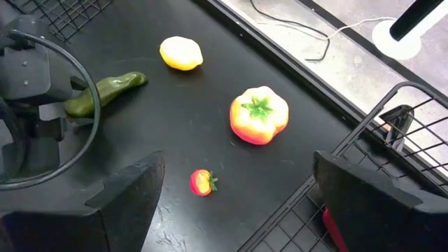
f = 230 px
Viewed upside down, would the small red tomato at pixel (203,180) look higher in the photo than the lemon?

yes

To have a horizontal scan of the image reach the orange-red ribbed plastic tomato at pixel (259,108) before the lemon, should it begin at the left or right edge?

right

Name the side of the orange-red ribbed plastic tomato at pixel (259,108) where the lemon is, right or left.

left

